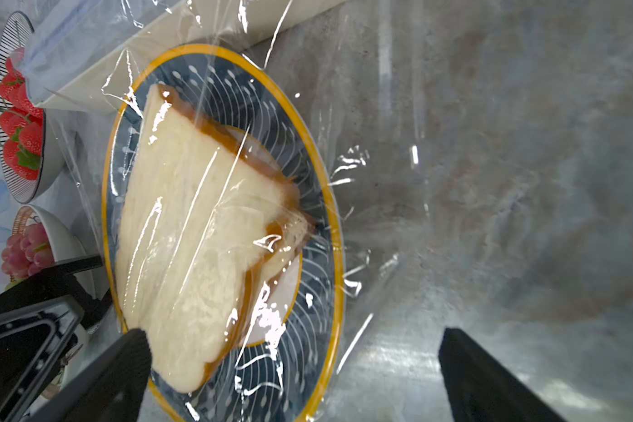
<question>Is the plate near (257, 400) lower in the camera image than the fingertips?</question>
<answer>Yes.</answer>
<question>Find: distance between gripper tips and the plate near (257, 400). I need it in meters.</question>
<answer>The distance from the fingertips to the plate near (257, 400) is 0.095 m.</answer>
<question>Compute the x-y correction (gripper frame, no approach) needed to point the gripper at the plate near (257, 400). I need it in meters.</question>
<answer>Aligning the claw with the plate near (257, 400) in the end effector's frame takes 0.024 m left and 0.086 m down.</answer>
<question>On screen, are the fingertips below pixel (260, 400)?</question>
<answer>No.</answer>
